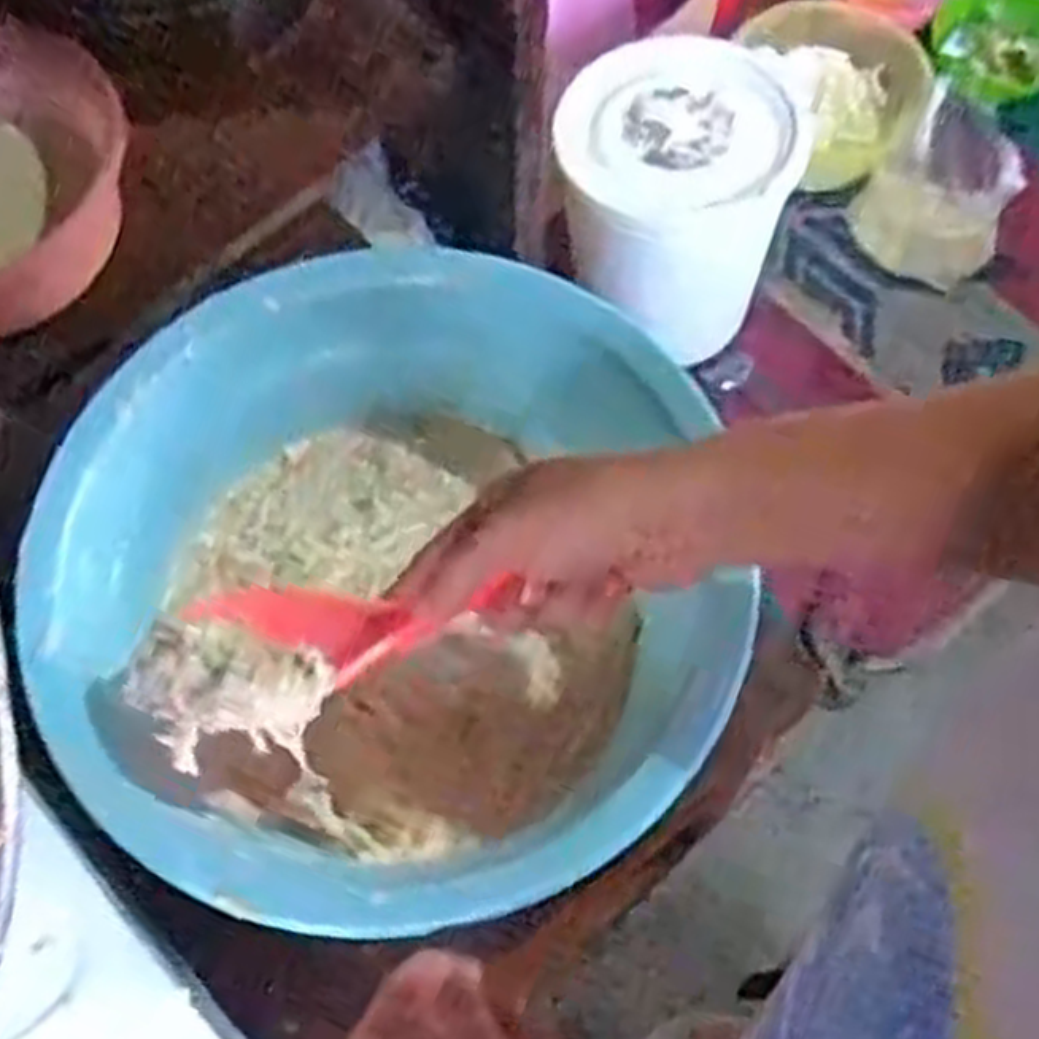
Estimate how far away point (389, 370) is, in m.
0.49
